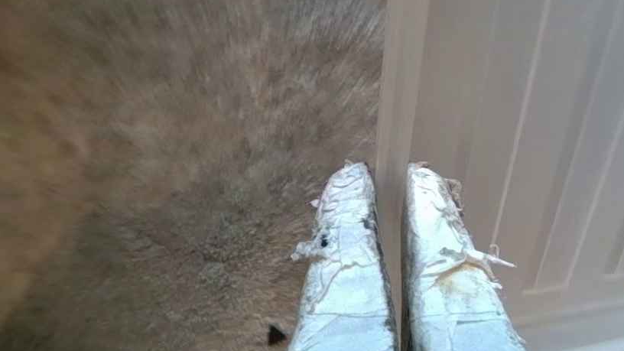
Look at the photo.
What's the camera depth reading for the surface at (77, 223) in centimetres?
~27.1 cm

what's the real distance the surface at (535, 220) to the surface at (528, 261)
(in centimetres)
~2.3 cm

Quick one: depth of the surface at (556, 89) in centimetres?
~20.0 cm

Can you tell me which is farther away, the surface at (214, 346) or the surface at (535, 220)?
The surface at (214, 346)

